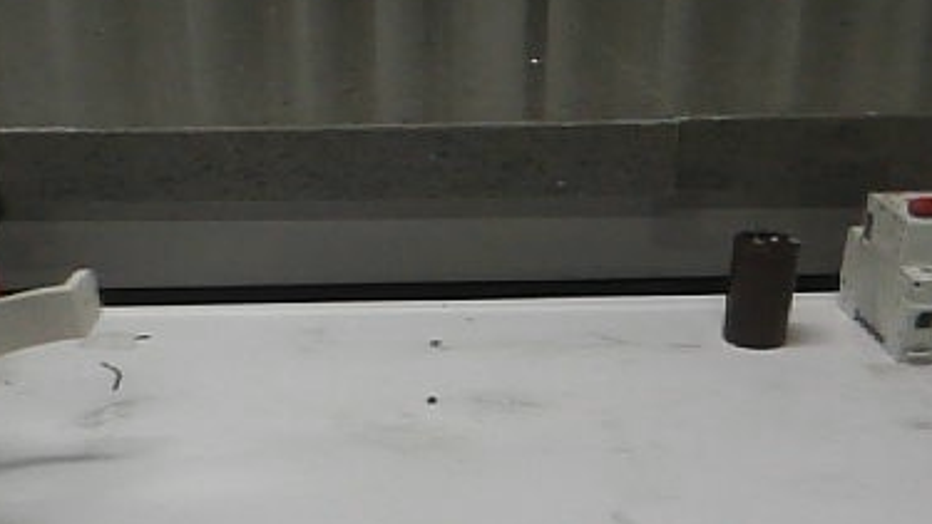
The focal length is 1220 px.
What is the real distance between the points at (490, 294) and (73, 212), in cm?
22.6
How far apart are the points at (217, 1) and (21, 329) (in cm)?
83.5
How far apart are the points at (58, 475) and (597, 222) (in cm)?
32.0
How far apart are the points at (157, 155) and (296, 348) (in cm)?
12.1
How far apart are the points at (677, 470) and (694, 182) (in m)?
0.204
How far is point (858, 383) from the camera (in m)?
0.562
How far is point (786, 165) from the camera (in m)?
0.626
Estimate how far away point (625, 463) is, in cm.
49.4
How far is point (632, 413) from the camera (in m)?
0.534
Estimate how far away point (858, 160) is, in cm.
62.5
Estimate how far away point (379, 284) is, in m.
0.671
